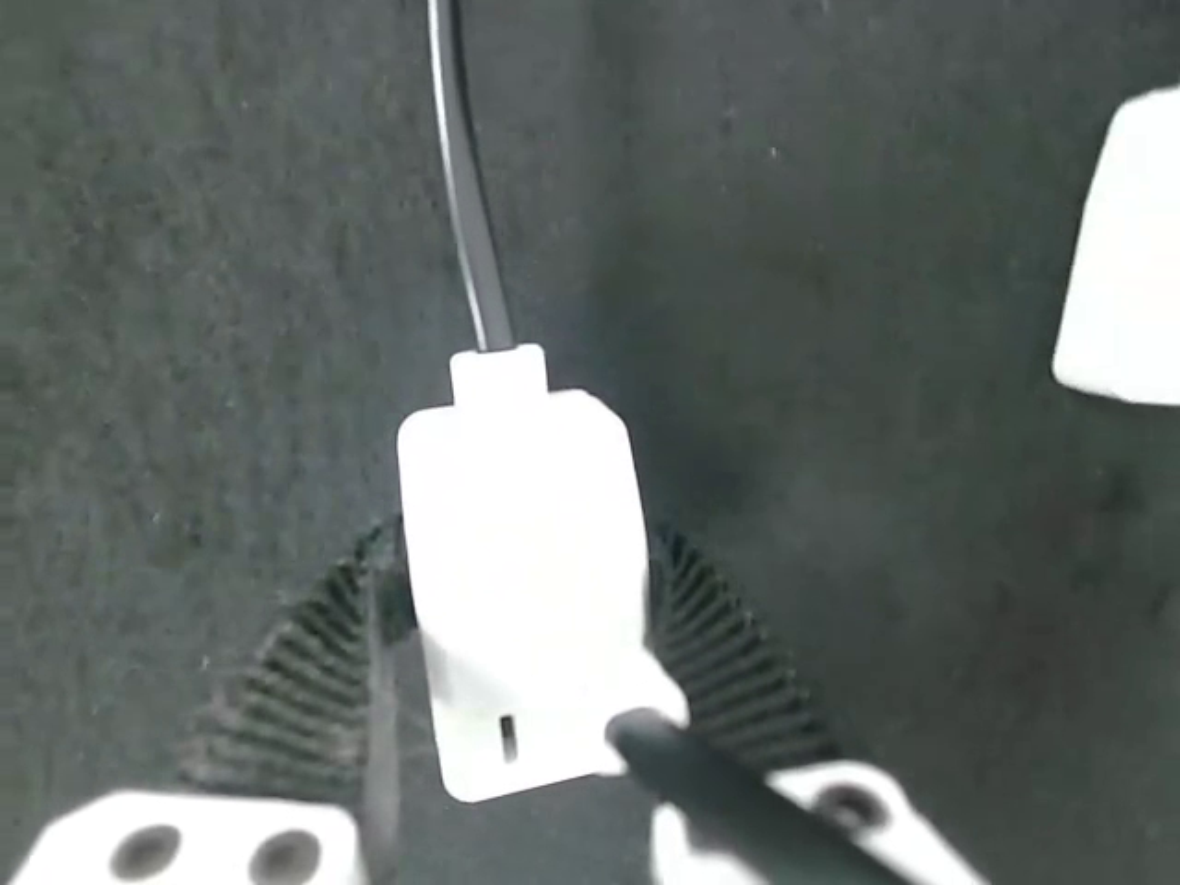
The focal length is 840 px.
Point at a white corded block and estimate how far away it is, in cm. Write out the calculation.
Position in the image: (526, 535)
Opposite edges: (486, 354), (572, 777)
Size in pixels = sqrt((572 - 486)**2 + (777 - 354)**2) = 432 px
Physical size ~ 5.6 cm
Distance from the camera = focal length * physical size / size in pixels = 840 * 5.6 / 432 = 10.9 cm
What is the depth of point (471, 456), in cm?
10.3
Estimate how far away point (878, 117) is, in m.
0.138
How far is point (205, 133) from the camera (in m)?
0.134
